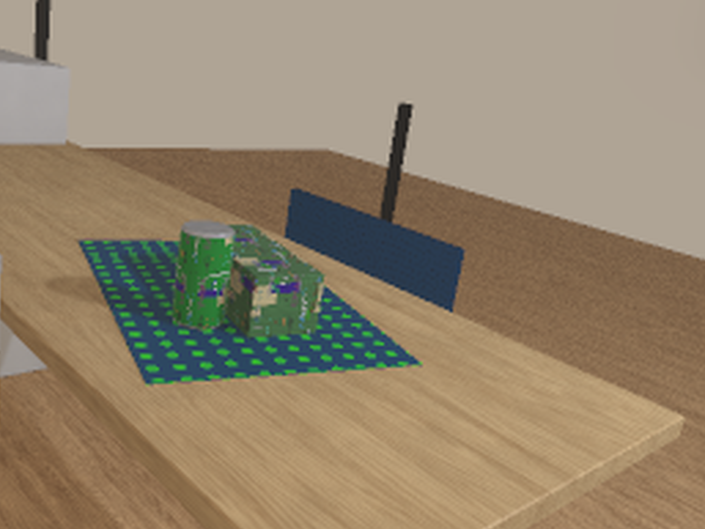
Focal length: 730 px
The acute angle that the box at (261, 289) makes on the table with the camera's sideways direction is 58°.
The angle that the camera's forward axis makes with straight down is 73°.
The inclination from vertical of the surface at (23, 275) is 90°.
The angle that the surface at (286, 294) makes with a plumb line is 0°.
